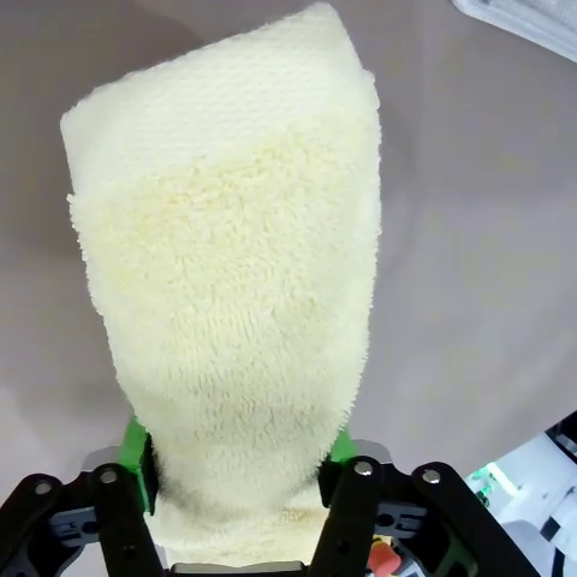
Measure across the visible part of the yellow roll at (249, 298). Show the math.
Real span: about 7.0 cm
Edge pixels: (107, 334), (375, 267)
Span in the image = sqrt((375 - 107)^2 + (334 - 267)^2) = 276 px
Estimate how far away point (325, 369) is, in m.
0.106
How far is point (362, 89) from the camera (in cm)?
8.4
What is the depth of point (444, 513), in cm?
8.3
